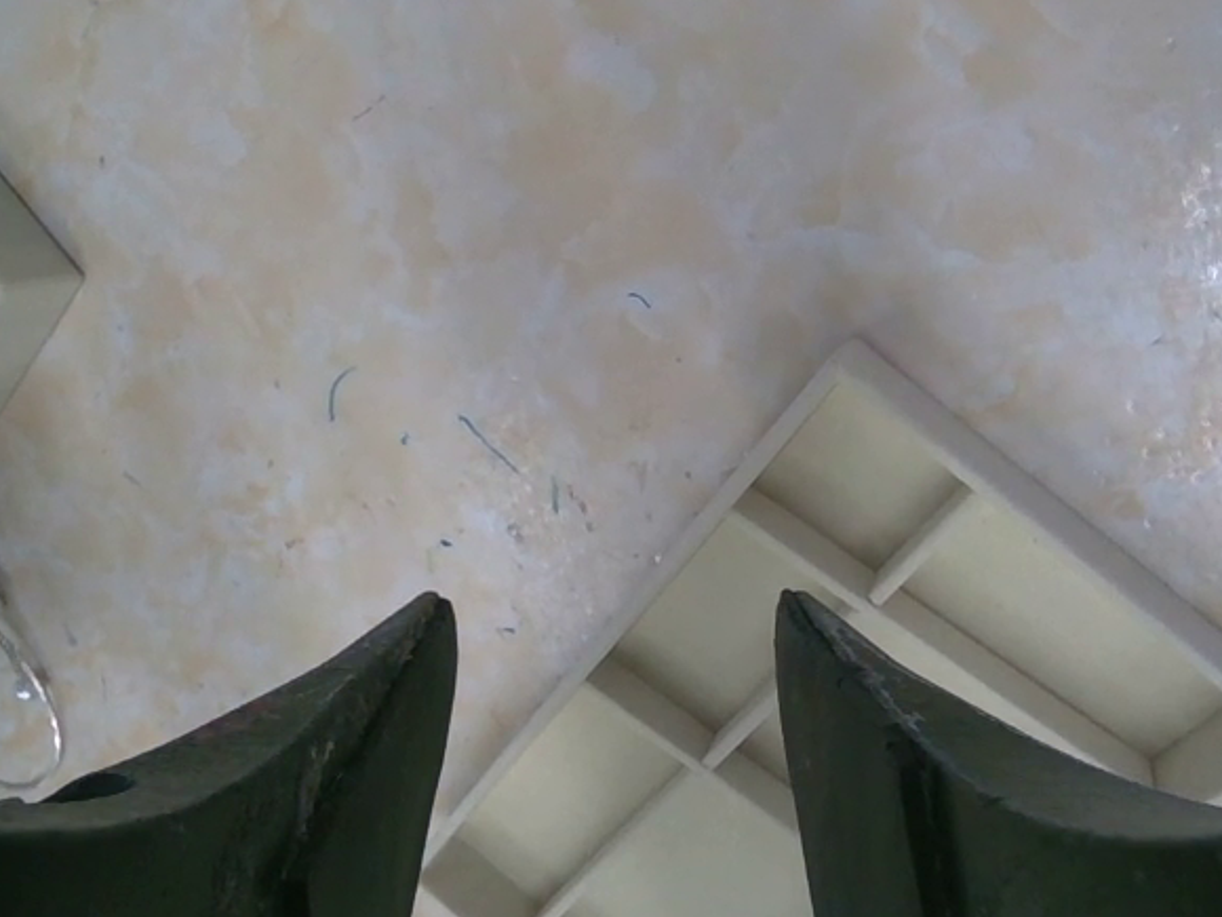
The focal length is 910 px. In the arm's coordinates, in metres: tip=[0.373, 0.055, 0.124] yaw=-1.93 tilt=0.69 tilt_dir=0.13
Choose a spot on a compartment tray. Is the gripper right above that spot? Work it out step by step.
Compartment tray: pixel (1094, 547)
Where the gripper would land: (745, 480)
Gap right in the image ~ 0.082 m
Gap up in the image ~ -0.012 m
Image right, in the arm's axes = (cos(yaw), sin(yaw)) = (cos(-1.93), sin(-1.93)) = (-0.352, -0.936)
Image up, in the arm's axes = (-sin(yaw), cos(yaw)) = (0.936, -0.352)
Move = gap right * image right + gap up * image up = 0.082 * (-0.352, -0.936) + (-0.012) * (0.936, -0.352) = (-0.040, -0.073) m
Goal = tip + move = (0.373, 0.055) + (-0.040, -0.073) = (0.333, -0.018) m
Length of the move = sqrt((-0.040)**2 + (-0.073)**2) = 0.083 m
Lined up (within 0.02 m)? 0.083 >= 0.02, so no
